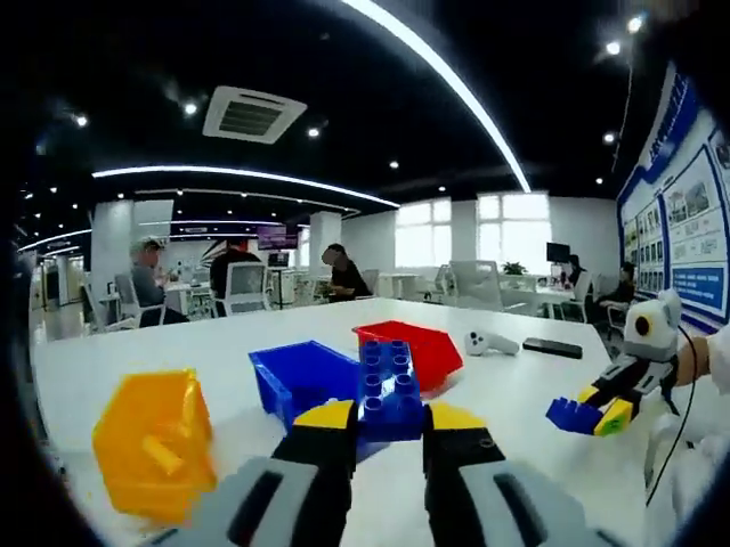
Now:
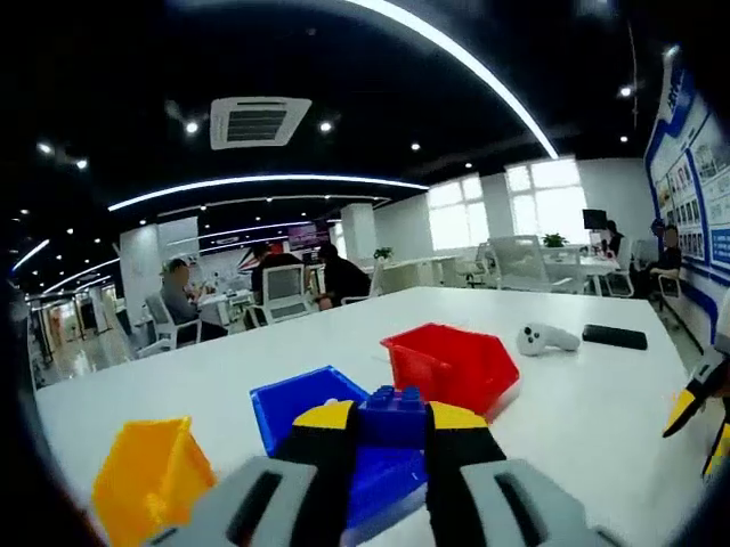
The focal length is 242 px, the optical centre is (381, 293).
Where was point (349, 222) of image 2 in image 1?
[317, 229]
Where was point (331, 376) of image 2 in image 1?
[314, 348]
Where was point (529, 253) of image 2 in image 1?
[488, 278]
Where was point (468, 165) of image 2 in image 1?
[441, 189]
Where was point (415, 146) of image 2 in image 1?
[394, 164]
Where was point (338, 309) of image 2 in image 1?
[304, 308]
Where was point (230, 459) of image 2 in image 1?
[226, 417]
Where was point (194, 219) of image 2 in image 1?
[170, 202]
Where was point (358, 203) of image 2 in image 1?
[329, 211]
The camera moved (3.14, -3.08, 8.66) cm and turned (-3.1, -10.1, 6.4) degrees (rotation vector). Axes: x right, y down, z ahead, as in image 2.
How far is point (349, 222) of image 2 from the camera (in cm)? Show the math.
Match in image 1: (317, 229)
Lens distortion: small
With the camera's turn undone = (317, 229) rotated by (3.1, 10.1, -6.4) degrees = (353, 222)
Parallax in x = 353 − 349 = 4 px, too small to triangulate
Estimated depth ≈ 577.7 cm
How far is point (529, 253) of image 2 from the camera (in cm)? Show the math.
Match in image 1: (488, 278)
Lens distortion: too large to triangulate
Estimated depth ≈ 129.2 cm
